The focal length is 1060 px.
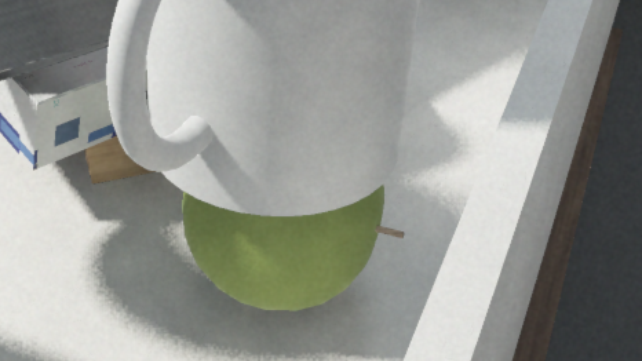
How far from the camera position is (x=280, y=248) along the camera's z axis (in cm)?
36.1

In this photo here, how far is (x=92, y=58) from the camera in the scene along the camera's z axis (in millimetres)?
428

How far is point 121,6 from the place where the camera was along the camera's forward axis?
26.4 centimetres

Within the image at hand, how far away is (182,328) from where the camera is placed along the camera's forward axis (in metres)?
0.40

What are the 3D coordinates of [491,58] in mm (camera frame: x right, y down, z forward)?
(87, -63, 546)

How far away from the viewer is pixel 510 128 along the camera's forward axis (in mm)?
306

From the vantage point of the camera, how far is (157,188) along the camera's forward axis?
46.5cm

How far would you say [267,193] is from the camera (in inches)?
12.72

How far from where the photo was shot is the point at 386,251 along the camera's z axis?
1.430 ft

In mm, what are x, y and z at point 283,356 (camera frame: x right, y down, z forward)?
(-14, 65, 393)

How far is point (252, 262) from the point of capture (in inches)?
14.37
